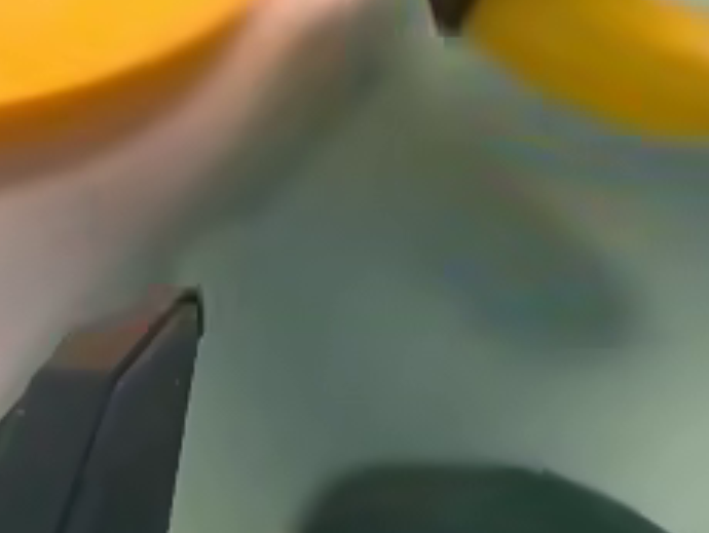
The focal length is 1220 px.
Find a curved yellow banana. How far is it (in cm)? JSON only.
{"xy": [624, 53], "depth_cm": 28.6}
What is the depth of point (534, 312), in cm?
30.0
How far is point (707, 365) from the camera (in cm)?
29.1
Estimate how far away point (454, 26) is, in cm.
30.2
